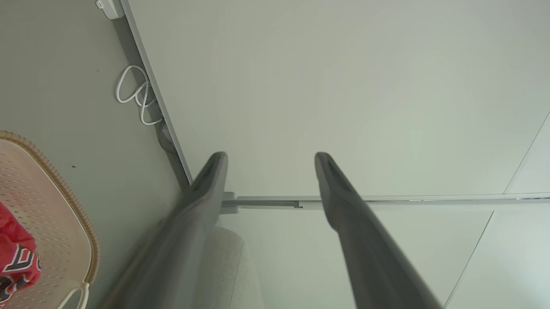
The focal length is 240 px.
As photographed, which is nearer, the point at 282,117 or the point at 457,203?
the point at 282,117

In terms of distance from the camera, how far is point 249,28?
0.590 metres

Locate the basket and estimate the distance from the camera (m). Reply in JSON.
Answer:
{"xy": [44, 203], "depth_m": 0.364}

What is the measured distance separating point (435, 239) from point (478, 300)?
61.0 cm

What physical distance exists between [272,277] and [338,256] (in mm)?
390

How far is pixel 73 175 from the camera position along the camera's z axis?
52.5 centimetres

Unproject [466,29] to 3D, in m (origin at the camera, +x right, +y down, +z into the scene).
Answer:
(0.475, -0.310, 0.540)

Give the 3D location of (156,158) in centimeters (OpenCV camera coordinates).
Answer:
(-41.7, 1.3, 82.7)

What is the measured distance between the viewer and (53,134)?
0.478 metres

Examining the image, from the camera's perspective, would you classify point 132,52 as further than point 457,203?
No

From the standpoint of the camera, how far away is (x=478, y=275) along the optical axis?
1.056m

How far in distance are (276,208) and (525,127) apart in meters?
0.875

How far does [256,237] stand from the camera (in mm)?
1094

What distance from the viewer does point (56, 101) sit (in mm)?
483

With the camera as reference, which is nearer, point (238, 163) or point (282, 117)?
point (282, 117)

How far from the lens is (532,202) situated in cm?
78.7

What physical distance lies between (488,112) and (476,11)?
298 millimetres

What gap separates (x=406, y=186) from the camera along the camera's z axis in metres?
0.844
